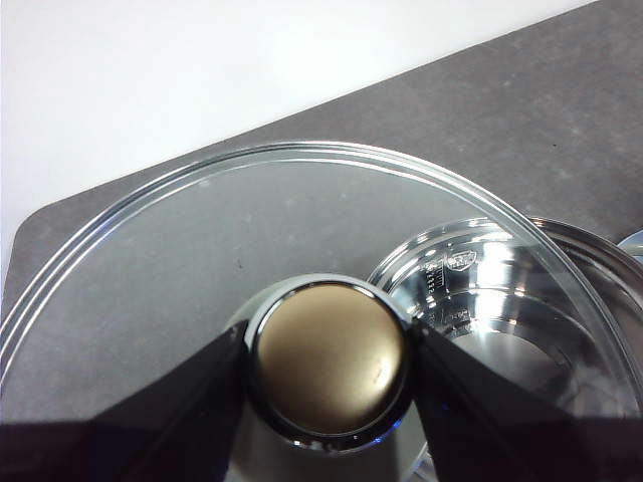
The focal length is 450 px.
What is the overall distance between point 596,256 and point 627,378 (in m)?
0.246

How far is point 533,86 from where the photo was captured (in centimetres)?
73.2

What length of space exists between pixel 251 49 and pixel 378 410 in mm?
708

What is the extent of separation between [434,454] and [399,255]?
0.273 meters

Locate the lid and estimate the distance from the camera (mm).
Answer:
[182, 252], 642 mm

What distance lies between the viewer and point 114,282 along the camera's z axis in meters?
0.644

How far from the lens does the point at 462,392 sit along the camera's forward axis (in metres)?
0.088

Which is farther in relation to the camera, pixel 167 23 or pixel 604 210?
pixel 167 23

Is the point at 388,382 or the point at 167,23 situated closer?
the point at 388,382

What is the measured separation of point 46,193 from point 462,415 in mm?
851

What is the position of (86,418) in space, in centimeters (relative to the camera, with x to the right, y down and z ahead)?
(-27.7, 20.2, 52.5)

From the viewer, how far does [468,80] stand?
0.781 metres

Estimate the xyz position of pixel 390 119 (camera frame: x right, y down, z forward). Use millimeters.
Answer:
(102, -203, 759)

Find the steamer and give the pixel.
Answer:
(502, 302)

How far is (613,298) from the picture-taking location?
1.227 feet

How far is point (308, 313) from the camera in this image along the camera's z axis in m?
0.111

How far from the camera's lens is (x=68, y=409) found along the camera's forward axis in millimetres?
537

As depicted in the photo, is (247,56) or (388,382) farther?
(247,56)

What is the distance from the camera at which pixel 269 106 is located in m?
0.792
